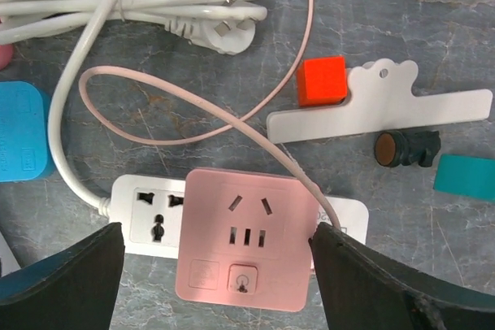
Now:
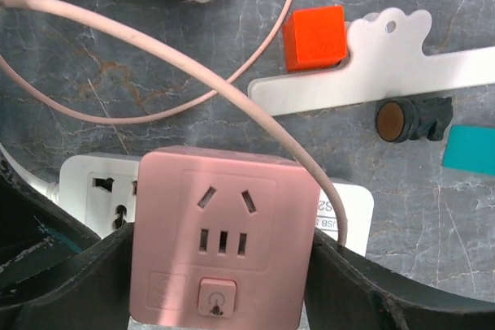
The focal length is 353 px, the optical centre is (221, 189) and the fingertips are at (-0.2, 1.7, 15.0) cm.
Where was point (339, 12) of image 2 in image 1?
[341, 61]
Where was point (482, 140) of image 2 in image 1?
[466, 167]
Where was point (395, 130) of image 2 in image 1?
[389, 156]
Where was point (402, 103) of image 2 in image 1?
[394, 134]
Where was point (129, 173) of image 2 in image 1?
[167, 188]
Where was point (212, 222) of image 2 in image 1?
[239, 221]
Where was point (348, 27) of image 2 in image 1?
[348, 73]
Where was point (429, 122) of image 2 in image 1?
[419, 151]
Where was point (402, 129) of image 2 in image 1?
[394, 156]
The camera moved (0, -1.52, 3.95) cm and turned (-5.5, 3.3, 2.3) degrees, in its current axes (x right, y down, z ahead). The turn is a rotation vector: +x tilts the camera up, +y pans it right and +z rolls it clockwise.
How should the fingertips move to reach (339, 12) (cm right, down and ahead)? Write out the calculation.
In image 1: (341, 61)
Lens distortion: small
Corrected for the turn = (341, 61) rotated by (5.5, -3.3, -2.3) degrees = (317, 19)
Parallax in x = 317 - 339 = -22 px
Pixels from centre = 317 - 221 = 96 px
Depth = (focal length × move right - pixels from centre × move ahead) / parallax = (353 × 0 - 96 × 3.95) / (-22) = (0 - 379.2) / (-22) = -379.2 / (-22) = 17.2 cm
Right of the camera = (x - centre x) × depth / focal length = (339 - 221) × 17.2 / 353 = 5.7 cm
Down from the camera = (y - centre y) × depth / focal length = (12 - 189) × 17.2 / 353 = -8.6 cm
Offset = (right, down, depth) - fingertips = (5.7, -8.6, 17.2) - (-0.2, 1.7, 15.0) = (5.9, -10.3, 2.2) cm
Would the fingertips close on that exact spot? no
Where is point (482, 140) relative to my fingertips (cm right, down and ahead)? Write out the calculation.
In image 1: (466, 167)
Lens distortion: small
Corrected for the turn = (466, 167) rotated by (5.5, -3.3, -2.3) degrees = (438, 125)
Parallax in x = 438 - 482 = -44 px
Pixels from centre = 438 - 221 = 217 px
Depth = (focal length × move right - pixels from centre × move ahead) / parallax = (353 × 0 - 217 × 3.95) / (-44) = (0 - 857.15) / (-44) = -857.15 / (-44) = 19.5 cm
Right of the camera ≈ 14.6 cm
Down from the camera ≈ -2.8 cm
Offset = (right, down, depth) - fingertips = (14.6, -2.8, 19.5) - (-0.2, 1.7, 15.0) = (14.8, -4.5, 4.5) cm
Would the fingertips close on that exact spot? no
